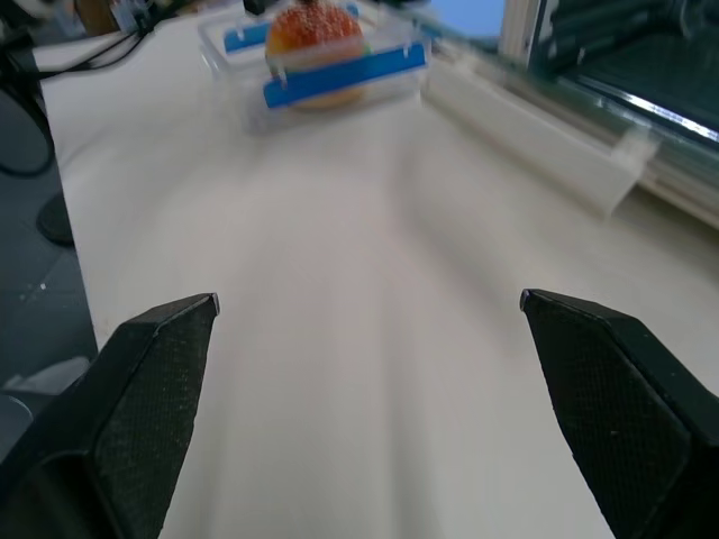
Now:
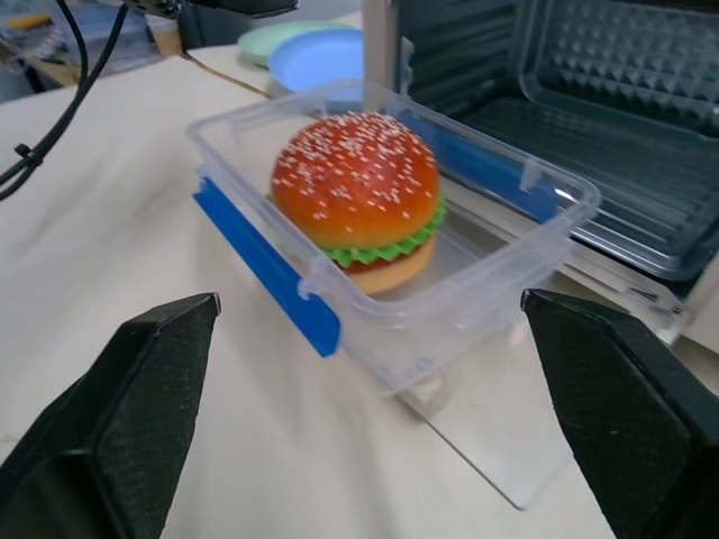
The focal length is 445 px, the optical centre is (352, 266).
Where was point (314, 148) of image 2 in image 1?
moved
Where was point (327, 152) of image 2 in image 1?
moved
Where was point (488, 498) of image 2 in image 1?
hidden
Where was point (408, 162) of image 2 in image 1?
moved
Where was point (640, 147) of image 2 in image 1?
out of view
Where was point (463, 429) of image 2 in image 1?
hidden
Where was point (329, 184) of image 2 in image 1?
moved
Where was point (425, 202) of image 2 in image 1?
moved
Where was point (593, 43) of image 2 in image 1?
out of view
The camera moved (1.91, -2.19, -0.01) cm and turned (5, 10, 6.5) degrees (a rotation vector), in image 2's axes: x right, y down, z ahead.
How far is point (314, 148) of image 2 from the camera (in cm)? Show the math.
In image 1: it moved, so can't triangulate
Depth by eye ≈ 23.3 cm
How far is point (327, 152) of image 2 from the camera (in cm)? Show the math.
In image 1: it moved, so can't triangulate
Depth by eye ≈ 22.7 cm
